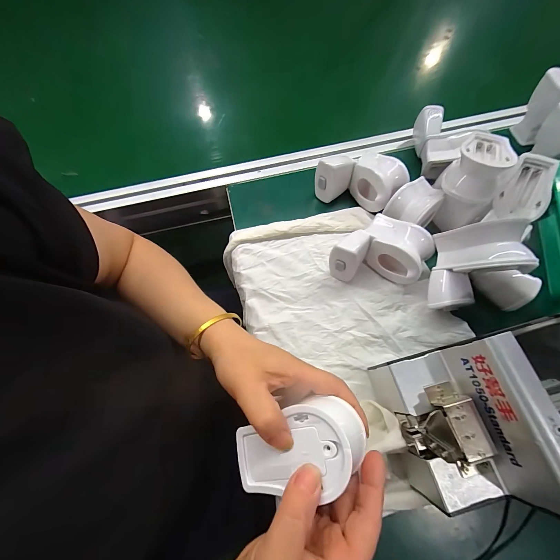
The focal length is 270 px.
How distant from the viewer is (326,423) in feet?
0.65

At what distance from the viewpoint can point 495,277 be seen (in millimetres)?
332

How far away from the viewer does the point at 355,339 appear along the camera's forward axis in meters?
0.36

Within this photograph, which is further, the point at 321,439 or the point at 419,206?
the point at 419,206

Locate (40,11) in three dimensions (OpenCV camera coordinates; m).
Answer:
(-0.703, -0.789, 0.799)

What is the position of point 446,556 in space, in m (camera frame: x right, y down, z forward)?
(0.169, 0.280, 0.276)

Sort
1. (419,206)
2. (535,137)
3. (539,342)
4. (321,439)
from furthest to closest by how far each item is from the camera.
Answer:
(535,137) → (419,206) → (539,342) → (321,439)

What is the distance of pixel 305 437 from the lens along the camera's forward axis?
20.1cm

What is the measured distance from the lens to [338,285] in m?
0.39

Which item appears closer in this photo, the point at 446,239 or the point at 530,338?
the point at 530,338

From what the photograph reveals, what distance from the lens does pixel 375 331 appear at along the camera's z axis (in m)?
0.36

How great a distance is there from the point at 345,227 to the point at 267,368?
261mm

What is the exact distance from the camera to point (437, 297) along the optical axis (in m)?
0.33

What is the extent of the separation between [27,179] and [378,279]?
38.2 centimetres

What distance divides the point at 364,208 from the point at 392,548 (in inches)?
16.19

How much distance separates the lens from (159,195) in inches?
17.73

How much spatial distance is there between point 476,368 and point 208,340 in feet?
0.77

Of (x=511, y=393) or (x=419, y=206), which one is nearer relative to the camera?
(x=511, y=393)

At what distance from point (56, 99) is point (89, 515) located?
4.081 ft

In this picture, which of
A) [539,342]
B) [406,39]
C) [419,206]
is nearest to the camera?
[539,342]

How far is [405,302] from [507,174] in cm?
21.7

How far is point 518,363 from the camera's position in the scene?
7.99 inches

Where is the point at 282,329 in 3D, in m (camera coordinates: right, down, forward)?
(0.003, 0.066, 0.361)
